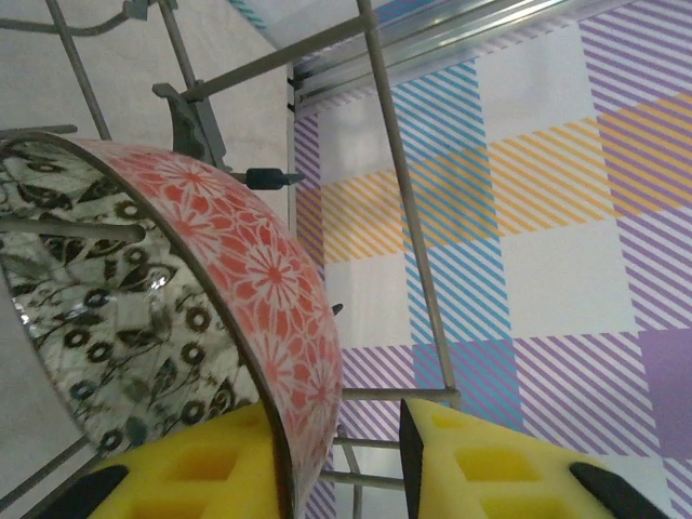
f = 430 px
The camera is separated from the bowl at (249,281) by 0.07 meters.
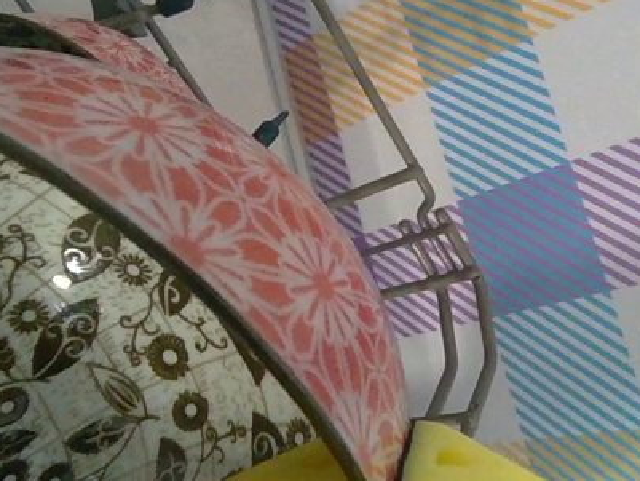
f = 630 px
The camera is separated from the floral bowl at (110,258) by 0.14 meters.
